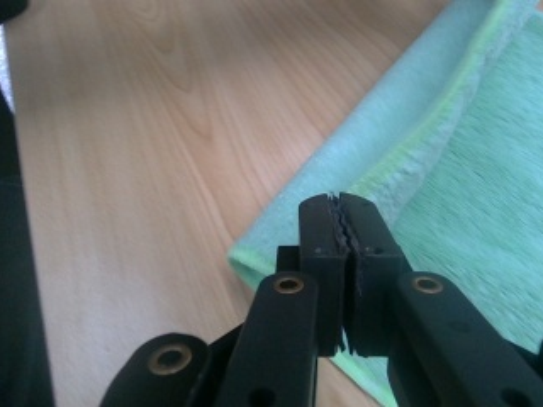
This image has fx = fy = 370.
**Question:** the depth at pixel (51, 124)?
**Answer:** about 230 mm

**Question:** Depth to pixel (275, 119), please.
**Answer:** about 211 mm

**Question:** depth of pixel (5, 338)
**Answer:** about 186 mm

